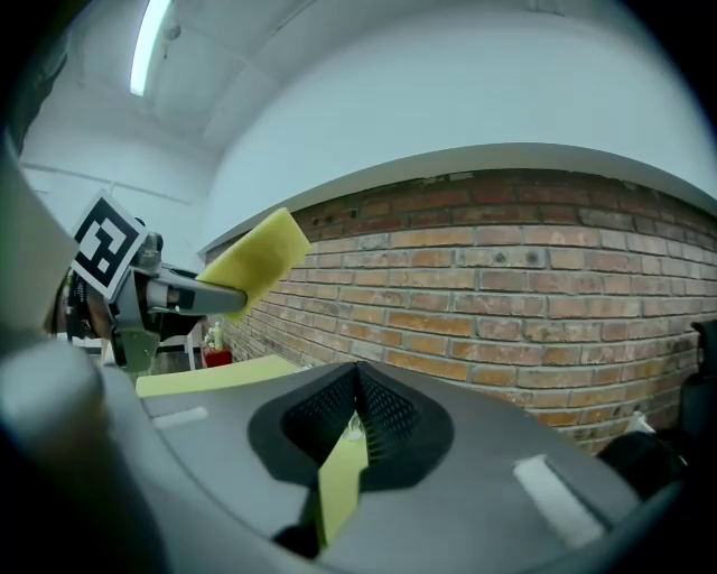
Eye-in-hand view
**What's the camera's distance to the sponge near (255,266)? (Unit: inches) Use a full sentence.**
The distance between the lens and the sponge near (255,266) is 7.1 inches.

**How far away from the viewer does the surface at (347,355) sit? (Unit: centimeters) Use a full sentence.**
Seen from the camera, the surface at (347,355) lies at a depth of 54.7 centimeters.

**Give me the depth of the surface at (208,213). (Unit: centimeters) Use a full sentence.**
In camera coordinates, the surface at (208,213) has a depth of 149.1 centimeters.

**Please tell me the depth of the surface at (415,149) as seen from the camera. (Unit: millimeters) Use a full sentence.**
From where the picture was taken, the surface at (415,149) is about 335 millimeters away.

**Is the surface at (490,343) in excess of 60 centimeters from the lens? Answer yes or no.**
No.

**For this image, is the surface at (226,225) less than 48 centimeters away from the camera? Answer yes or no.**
No.

